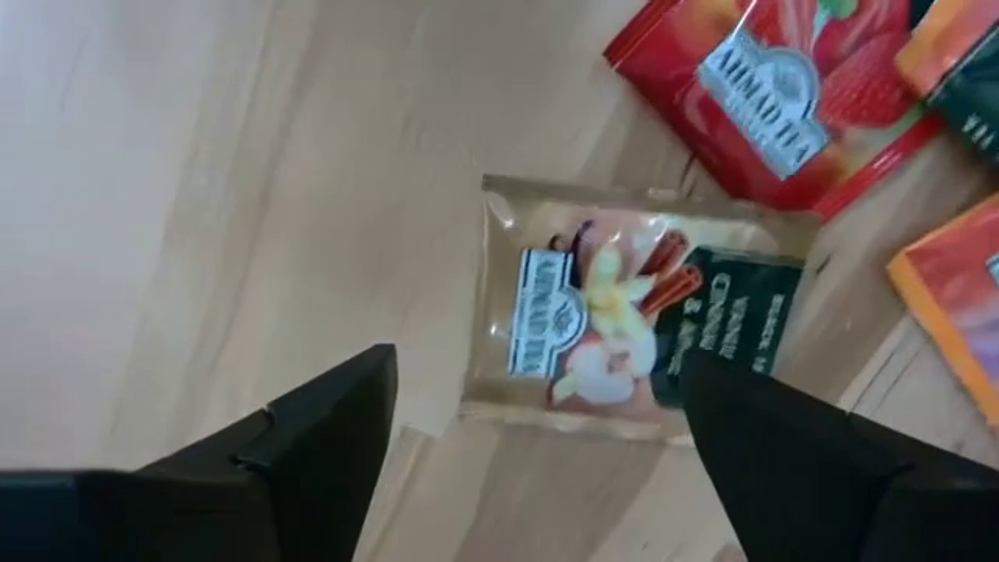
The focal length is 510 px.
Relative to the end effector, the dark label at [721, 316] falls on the right.
